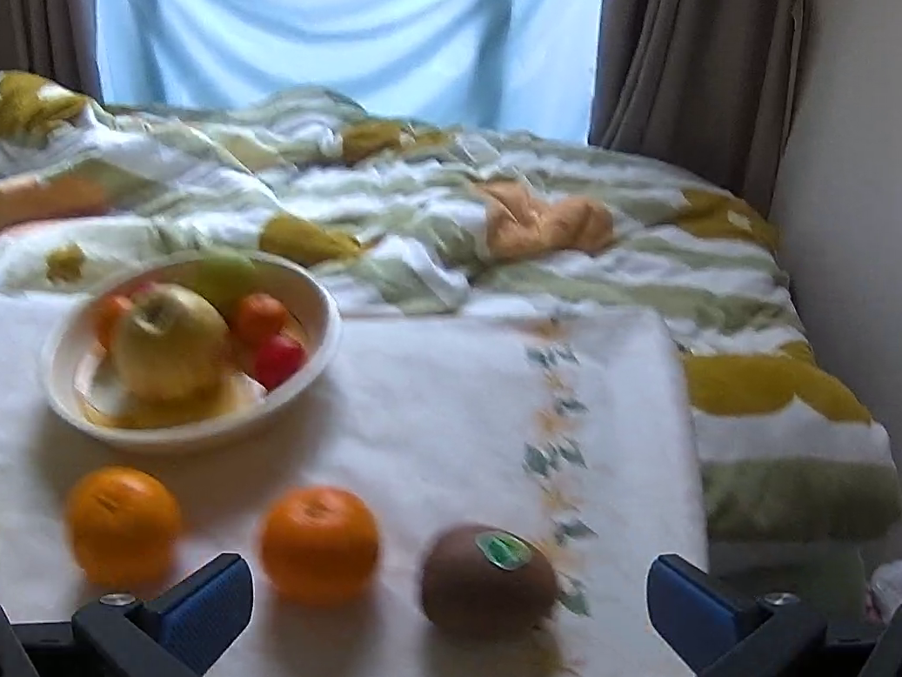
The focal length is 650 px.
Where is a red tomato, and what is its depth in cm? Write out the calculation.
Pixel: (278, 358)
Edges: (257, 380), (296, 341)
Size in the image = √((296 - 257)² + (380 - 341)²) = 55 px
Physical size ≈ 3.3 cm
Depth = focal length × physical size / size in the image = 650 × 3.3 / 55 = 39.0 cm
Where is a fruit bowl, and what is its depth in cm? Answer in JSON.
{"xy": [76, 370], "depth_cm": 37.7}
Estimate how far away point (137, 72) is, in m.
1.438
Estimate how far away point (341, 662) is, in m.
0.265
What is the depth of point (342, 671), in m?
0.262
